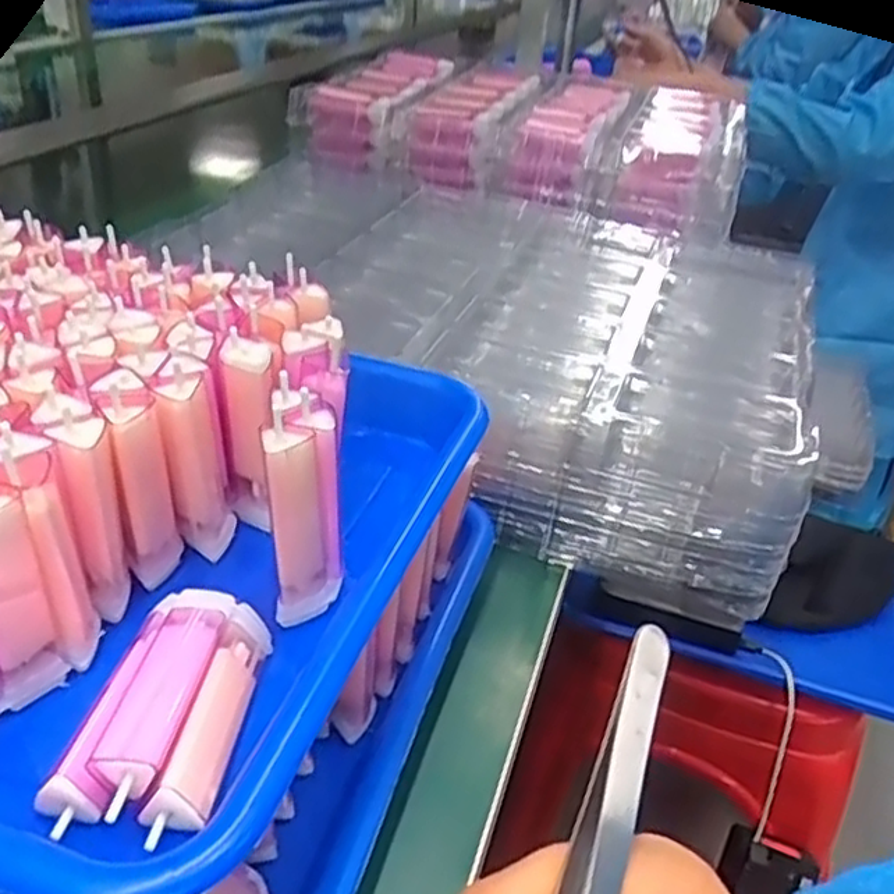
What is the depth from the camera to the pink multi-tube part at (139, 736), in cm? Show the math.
Edge pixels: (217, 590), (60, 840)
Physical span parallel to the image plane ≈ 8.0 cm
Apparent span = √((217 − 60)² + (840 − 590)²) = 295 px
Focal length ≈ 850 px
Depth = focal length × physical span ÷ apparent span = 850 × 8.0 ÷ 295 = 23.1 cm
